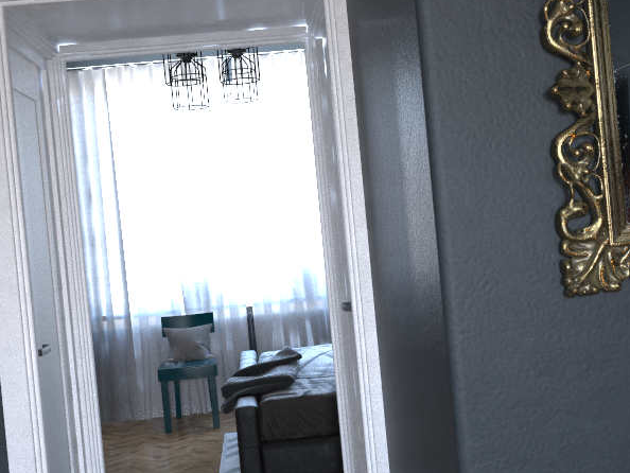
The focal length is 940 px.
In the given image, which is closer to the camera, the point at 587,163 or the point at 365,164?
the point at 587,163

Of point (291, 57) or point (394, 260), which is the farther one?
point (291, 57)

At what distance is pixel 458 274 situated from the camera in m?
1.78

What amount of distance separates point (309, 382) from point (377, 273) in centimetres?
236

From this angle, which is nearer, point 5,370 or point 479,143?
point 479,143

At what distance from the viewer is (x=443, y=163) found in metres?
1.77

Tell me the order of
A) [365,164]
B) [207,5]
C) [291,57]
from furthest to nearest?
1. [291,57]
2. [207,5]
3. [365,164]

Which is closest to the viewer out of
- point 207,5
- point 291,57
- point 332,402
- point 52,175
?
point 207,5

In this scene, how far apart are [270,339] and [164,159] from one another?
164 cm

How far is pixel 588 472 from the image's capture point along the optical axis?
1.80 m

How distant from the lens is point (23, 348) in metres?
2.81

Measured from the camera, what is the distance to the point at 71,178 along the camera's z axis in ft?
12.3

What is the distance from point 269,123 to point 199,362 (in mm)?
1946

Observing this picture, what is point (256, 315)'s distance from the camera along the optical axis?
24.4 ft

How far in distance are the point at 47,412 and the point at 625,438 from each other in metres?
2.14

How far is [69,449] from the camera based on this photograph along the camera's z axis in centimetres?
358

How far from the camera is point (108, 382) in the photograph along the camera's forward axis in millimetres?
7410

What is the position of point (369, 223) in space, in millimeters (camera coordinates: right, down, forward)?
(162, -40, 2796)

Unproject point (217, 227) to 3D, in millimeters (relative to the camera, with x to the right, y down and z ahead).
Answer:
(-767, -72, 7429)

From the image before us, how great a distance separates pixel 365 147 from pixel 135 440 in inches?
178

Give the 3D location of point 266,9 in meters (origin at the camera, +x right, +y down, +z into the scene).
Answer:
(-0.18, -0.83, 3.44)

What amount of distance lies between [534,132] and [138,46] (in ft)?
7.68

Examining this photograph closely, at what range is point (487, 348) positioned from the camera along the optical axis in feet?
5.85
